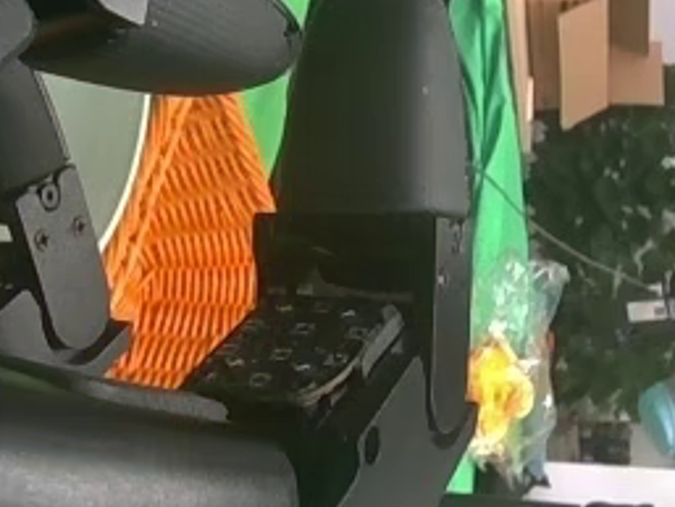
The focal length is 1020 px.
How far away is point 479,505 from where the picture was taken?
965 millimetres

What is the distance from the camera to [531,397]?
125.5cm

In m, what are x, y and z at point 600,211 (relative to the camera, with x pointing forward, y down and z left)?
(5.339, -0.221, -1.361)

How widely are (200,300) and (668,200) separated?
516.7 cm

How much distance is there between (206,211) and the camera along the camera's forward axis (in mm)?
565

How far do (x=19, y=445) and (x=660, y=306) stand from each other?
139.0cm

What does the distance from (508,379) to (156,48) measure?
3.675 ft

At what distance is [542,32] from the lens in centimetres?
256.1

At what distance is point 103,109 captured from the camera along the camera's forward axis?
0.380m

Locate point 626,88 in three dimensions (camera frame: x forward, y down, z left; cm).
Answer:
(278.0, -45.0, -78.3)

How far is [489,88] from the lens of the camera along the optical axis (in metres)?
1.397

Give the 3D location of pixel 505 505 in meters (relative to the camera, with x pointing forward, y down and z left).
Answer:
(0.961, 0.234, -0.156)

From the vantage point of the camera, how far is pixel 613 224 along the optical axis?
5269 millimetres

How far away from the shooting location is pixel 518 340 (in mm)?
1221

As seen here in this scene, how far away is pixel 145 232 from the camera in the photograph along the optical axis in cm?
55.6
